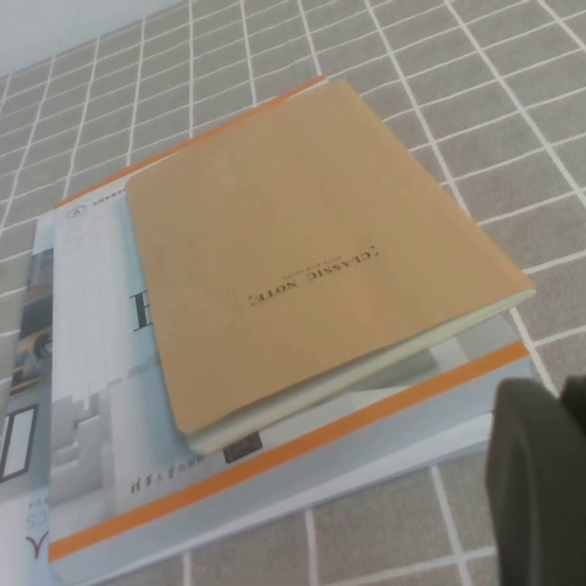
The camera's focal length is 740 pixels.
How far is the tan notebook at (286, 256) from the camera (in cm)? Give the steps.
Physical size ≈ 14.5 cm
Endpoints: (153, 322), (436, 184)
Size in pixels = √((436 - 153)² + (322 - 184)²) = 315 px
Distance = focal length × physical size / size in pixels = 740 × 14.5 / 315 = 34.1 cm
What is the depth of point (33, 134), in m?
0.631
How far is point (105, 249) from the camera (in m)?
0.426
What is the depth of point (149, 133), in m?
0.552
